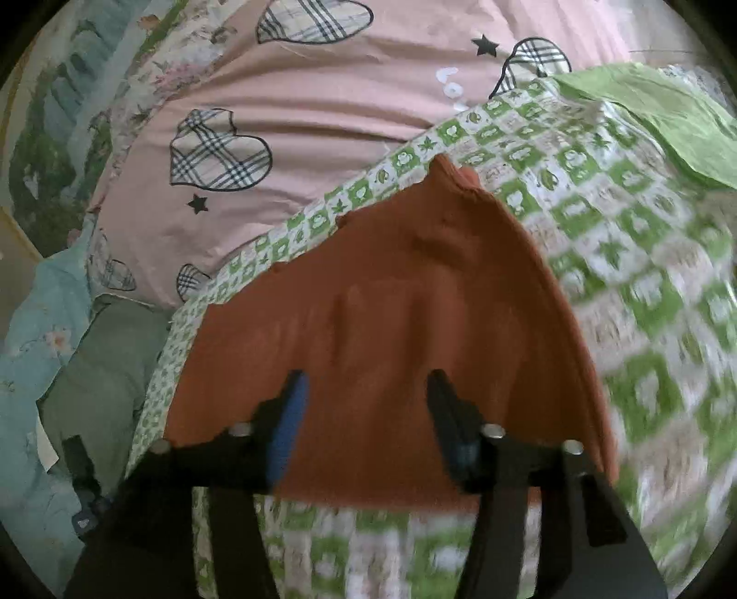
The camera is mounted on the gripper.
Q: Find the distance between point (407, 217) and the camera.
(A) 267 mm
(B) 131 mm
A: (A)
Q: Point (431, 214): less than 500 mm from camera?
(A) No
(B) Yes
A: (B)
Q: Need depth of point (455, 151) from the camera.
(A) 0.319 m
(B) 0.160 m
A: (A)
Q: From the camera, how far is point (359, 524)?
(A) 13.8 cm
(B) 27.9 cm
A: (A)
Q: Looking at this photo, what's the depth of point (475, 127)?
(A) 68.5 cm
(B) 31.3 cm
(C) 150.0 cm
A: (B)
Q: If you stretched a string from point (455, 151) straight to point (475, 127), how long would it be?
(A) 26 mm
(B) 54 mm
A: (B)
